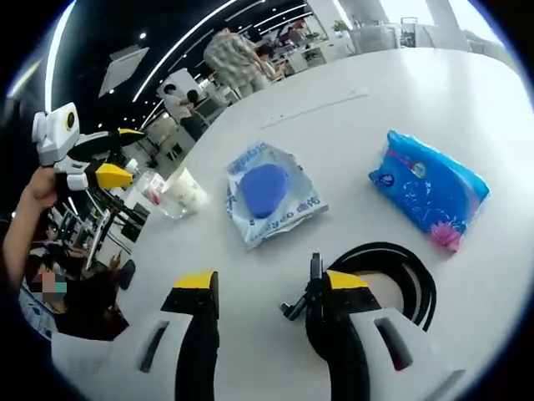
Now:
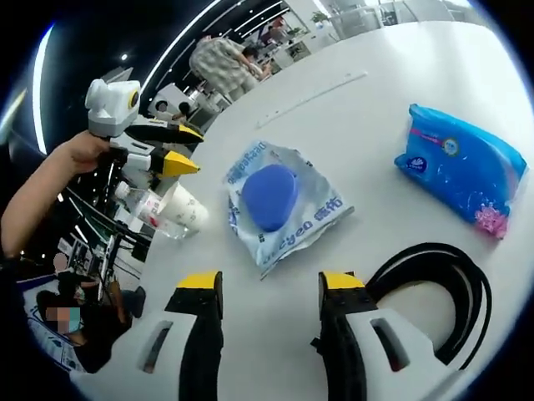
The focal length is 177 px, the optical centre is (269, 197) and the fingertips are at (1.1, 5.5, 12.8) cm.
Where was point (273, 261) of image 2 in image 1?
[259, 239]
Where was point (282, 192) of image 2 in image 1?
[274, 187]
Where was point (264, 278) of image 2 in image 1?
[250, 251]
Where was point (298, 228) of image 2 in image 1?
[282, 216]
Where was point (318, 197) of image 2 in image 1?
[302, 195]
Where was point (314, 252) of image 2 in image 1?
[292, 235]
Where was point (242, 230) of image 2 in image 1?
[236, 215]
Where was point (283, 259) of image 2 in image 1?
[267, 238]
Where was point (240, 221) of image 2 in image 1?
[235, 207]
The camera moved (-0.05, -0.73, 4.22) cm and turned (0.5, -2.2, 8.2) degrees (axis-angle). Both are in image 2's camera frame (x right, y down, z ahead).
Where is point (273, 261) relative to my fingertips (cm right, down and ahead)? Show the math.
In image 1: (259, 239)
Lens distortion: too large to triangulate
Depth ≈ 14.5 cm
Right of the camera ≈ 0.3 cm
Down from the camera ≈ 5.4 cm
From the fingertips = (right, down, depth) - fingertips = (0.3, 5.4, 14.5) - (1.1, 5.5, 12.8) = (-0.8, -0.1, 1.7) cm
Would closing now pinch that exact spot? no
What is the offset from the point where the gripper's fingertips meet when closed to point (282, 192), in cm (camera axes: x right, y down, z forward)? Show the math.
In image 1: (274, 187)
Lens distortion: small
Without the rotation = (274, 187) rotated by (-0.5, 2.2, -8.2) degrees = (279, 187)
Parallax in y = 187 - 192 = -5 px, too small to triangulate
Depth ≈ 20.3 cm
Right of the camera = (x - centre x) · depth / focal length = (282 - 269) · 20.3 / 177 = 1.5 cm
Down from the camera = (y - centre y) · depth / focal length = (192 - 197) · 20.3 / 177 = -0.6 cm
From the fingertips = (right, down, depth) - fingertips = (1.5, -0.6, 20.3) - (1.1, 5.5, 12.8) = (0.4, -6.1, 7.5) cm
Would closing now pinch that exact spot? no
